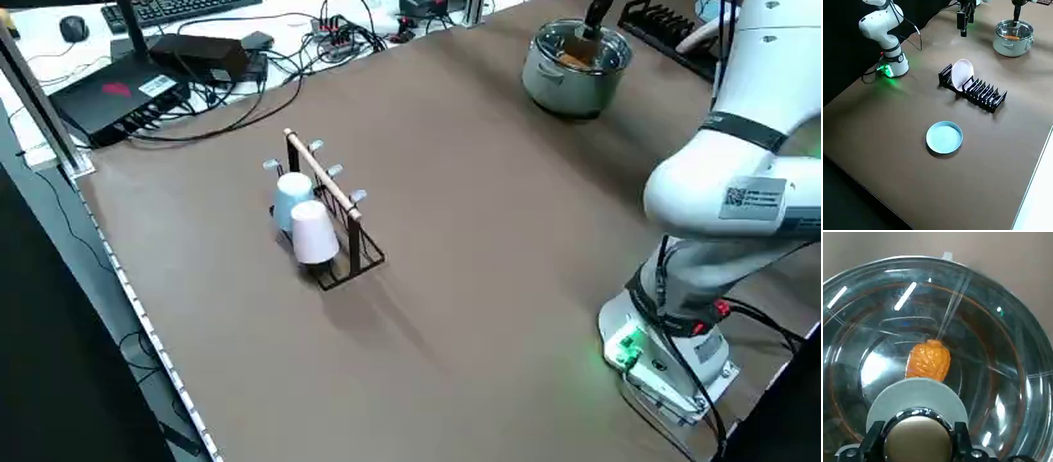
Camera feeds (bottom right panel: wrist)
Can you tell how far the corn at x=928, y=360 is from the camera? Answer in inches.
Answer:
Roughly 9.3 in.
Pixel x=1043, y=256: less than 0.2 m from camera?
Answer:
No
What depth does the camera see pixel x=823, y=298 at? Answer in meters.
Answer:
About 0.180 m from the camera.
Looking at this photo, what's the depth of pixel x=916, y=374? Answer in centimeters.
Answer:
That's 23.4 cm.
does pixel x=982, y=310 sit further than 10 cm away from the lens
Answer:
Yes
